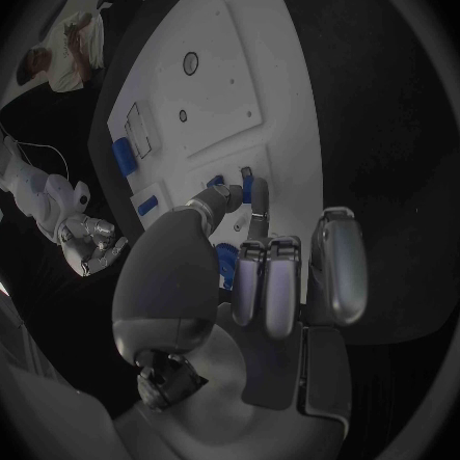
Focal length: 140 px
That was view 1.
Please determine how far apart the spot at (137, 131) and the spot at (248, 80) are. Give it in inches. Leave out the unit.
7.3

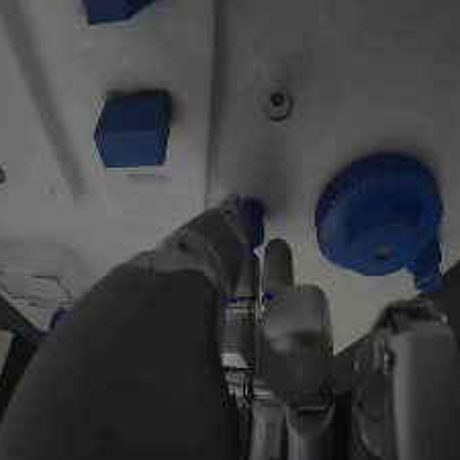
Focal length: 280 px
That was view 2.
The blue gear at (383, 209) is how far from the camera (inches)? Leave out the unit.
4.3

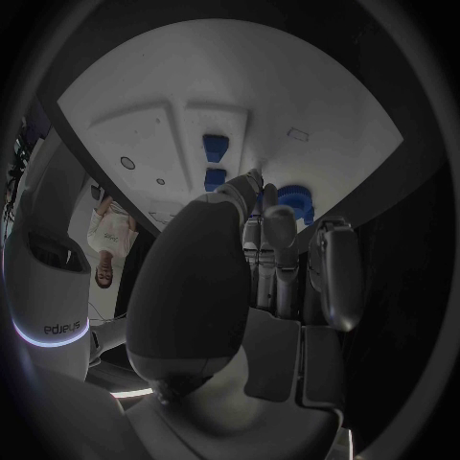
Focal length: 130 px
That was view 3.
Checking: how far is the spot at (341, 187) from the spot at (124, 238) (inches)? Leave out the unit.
54.6

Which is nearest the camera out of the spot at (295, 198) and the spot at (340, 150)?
spot at (340, 150)

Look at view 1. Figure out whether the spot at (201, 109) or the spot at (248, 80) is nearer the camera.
spot at (248, 80)

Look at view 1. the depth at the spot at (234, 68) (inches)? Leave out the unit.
3.8

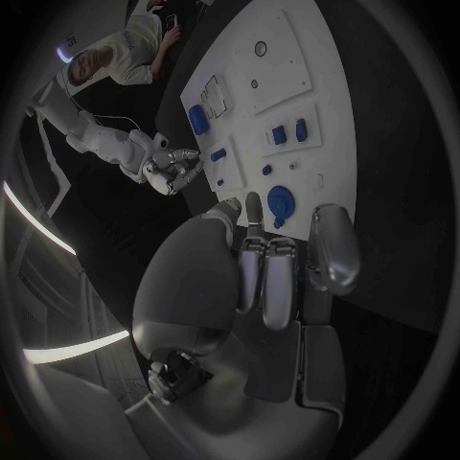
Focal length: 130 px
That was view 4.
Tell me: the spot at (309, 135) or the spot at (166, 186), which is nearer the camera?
spot at (309, 135)

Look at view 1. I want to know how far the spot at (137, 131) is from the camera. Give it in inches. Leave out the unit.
6.9

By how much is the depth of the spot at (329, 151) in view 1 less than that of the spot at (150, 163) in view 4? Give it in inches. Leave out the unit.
5.7

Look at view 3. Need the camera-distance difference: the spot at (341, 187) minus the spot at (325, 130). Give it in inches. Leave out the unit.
1.9

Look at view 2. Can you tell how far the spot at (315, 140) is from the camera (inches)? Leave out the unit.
4.3

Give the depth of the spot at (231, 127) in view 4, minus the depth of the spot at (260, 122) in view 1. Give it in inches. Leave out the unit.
5.5

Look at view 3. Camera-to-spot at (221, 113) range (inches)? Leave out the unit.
3.4

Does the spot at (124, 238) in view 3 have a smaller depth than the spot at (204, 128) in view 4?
no

